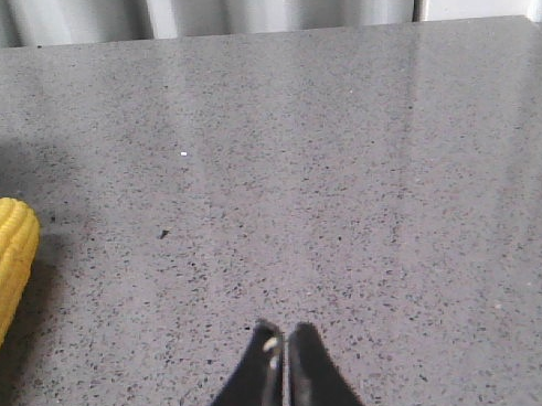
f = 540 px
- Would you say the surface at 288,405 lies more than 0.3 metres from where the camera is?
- No
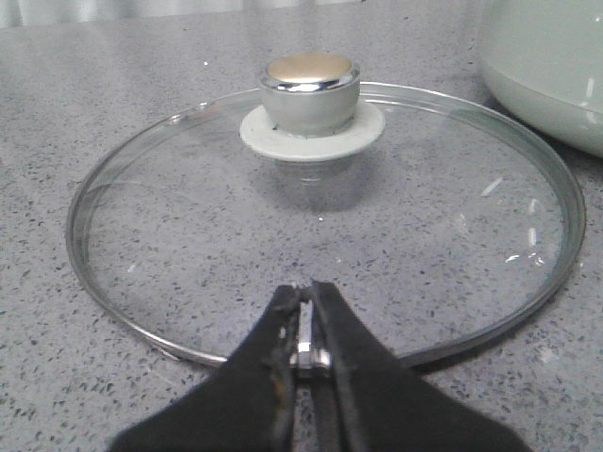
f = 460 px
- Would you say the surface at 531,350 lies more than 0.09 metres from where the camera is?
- Yes
